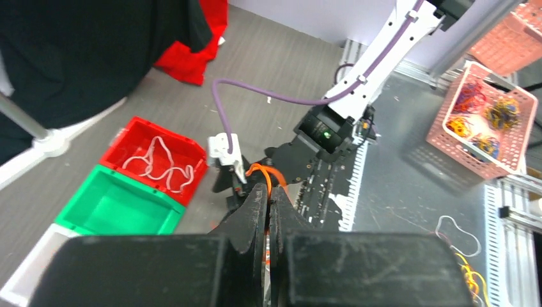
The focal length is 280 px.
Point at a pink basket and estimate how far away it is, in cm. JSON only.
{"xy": [456, 146], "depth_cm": 70.6}
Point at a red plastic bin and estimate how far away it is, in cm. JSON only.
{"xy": [130, 144], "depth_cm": 58.8}
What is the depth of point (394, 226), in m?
0.646
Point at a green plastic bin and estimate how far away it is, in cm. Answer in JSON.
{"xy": [116, 206], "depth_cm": 56.7}
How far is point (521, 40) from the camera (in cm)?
89.6
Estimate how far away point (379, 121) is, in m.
0.763
